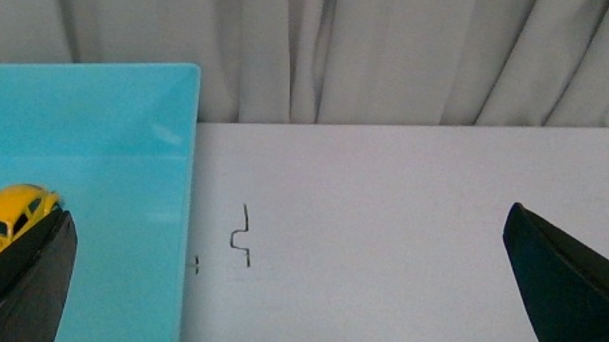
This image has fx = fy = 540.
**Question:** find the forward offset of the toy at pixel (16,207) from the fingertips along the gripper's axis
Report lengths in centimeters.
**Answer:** 23.6 centimeters.

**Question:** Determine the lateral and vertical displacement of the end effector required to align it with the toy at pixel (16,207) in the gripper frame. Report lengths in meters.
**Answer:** Left 0.174 meters / down 0.206 meters.

